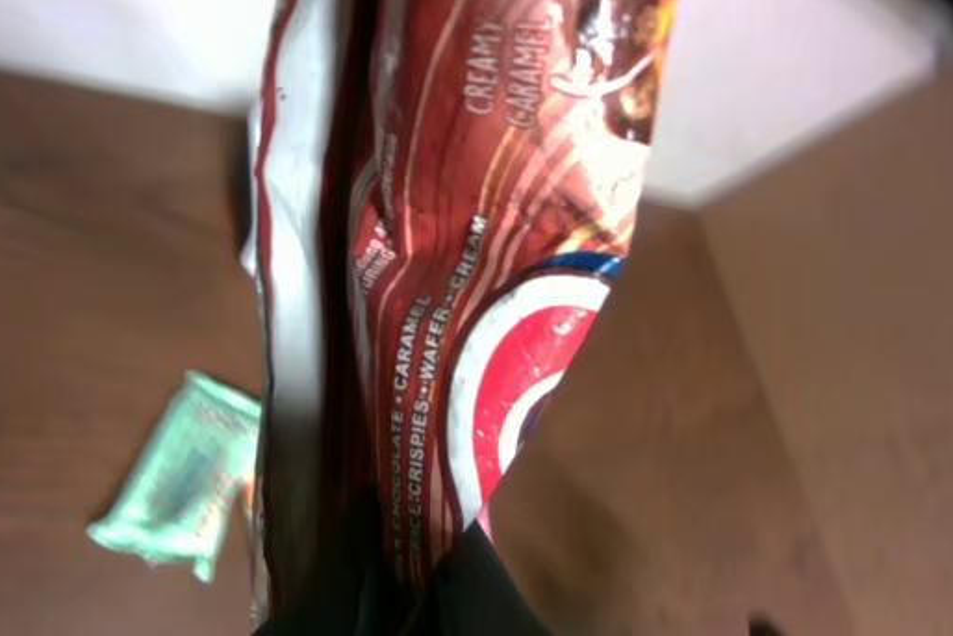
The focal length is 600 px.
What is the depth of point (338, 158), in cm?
10.3
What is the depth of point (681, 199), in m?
0.991
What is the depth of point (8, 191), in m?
0.433
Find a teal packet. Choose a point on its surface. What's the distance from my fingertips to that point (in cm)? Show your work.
Where the fingertips would meet: at (393, 516), depth: about 9.5 cm
Teal packet: at (165, 521), depth: about 40.7 cm
Ahead = object depth - fingertip depth = 40.7 - 9.5 = 31.2 cm
Right of the fingertips: about -15.8 cm
Down from the fingertips: about 11.5 cm
Straight-line distance = sqrt(ahead^2 + right^2 + down^2) = sqrt(31.2^2 + (-15.8)^2 + 11.5^2) = 36.8 cm
